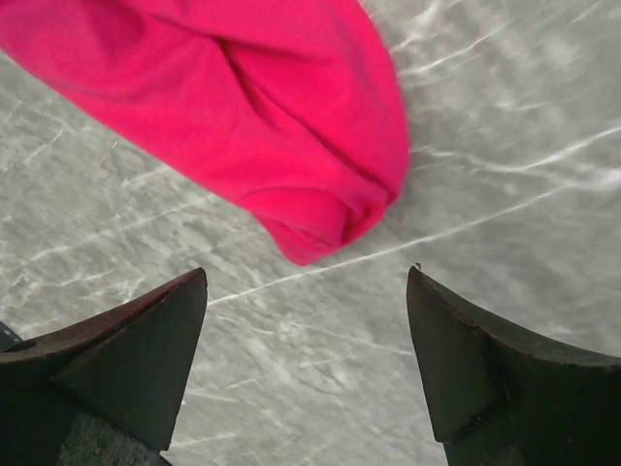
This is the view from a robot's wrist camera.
From this vantage point, how far off is the shirt at x=252, y=116? Tell me briefly. Roughly 21cm.
From the camera's point of view, is the surface at x=499, y=161 or the surface at x=66, y=239 farther away? Answer in a sentence. It's the surface at x=66, y=239.
How far apart, point to point, are the shirt at x=252, y=116 and the surface at x=66, y=239? Tell me briefly. Around 19cm.
how far away is the surface at x=386, y=390 from the camera in this shot
Tell me briefly. Maybe 30cm.
How far does the surface at x=381, y=379 lie from the point of view of this shot? Tell me briefly. Roughly 29cm from the viewpoint.
How far does the surface at x=87, y=285 lie from the point of view of this shot? Tell me briefly. Roughly 31cm.
